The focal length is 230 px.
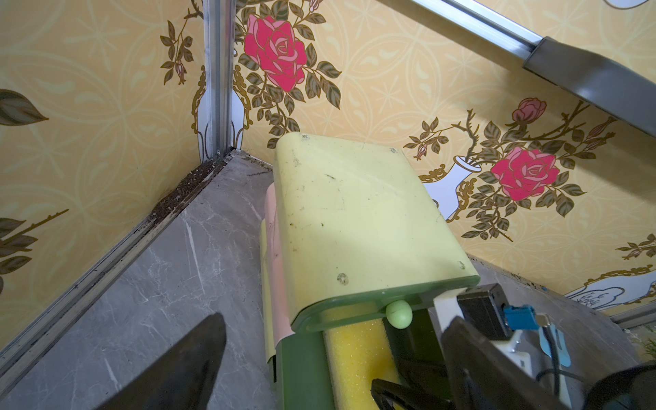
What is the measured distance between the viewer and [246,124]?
0.547 metres

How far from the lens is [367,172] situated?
0.279 meters

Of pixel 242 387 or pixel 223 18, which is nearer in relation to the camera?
pixel 242 387

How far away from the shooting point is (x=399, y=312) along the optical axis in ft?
0.699

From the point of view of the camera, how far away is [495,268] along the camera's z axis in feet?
2.024

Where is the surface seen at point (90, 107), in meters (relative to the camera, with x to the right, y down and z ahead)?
(-0.283, -0.100, 0.269)

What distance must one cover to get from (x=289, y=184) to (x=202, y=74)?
1.159 ft

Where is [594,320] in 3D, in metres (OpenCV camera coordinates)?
(0.704, 0.304, 0.606)

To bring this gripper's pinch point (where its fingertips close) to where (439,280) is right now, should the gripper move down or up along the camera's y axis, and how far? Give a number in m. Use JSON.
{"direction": "down", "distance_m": 0.020}

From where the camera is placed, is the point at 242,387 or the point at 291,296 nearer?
the point at 291,296

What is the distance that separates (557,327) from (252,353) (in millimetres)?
690

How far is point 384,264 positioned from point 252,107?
0.458 metres

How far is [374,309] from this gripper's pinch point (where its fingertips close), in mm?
133

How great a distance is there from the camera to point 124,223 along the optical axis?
15.21 inches

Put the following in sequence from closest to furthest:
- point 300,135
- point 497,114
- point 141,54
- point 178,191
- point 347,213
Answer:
point 347,213 < point 300,135 < point 141,54 < point 497,114 < point 178,191

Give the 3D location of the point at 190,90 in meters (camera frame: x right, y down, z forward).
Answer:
(-0.257, -0.187, 0.421)

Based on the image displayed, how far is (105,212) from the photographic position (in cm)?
34.2

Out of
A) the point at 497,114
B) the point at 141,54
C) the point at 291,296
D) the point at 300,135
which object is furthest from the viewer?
the point at 497,114

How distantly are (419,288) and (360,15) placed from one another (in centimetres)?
40.1

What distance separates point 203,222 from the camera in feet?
1.373

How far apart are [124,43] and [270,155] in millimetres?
330

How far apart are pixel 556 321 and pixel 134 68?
95.6 cm

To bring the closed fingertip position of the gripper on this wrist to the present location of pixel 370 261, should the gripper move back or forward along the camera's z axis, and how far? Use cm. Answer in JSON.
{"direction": "forward", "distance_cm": 10.2}

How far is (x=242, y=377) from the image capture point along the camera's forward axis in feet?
0.977

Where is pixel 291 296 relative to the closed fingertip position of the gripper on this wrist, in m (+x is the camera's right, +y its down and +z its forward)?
(-0.031, 0.024, 0.090)

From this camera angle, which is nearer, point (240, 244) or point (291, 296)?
point (291, 296)

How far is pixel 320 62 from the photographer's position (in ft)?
1.417
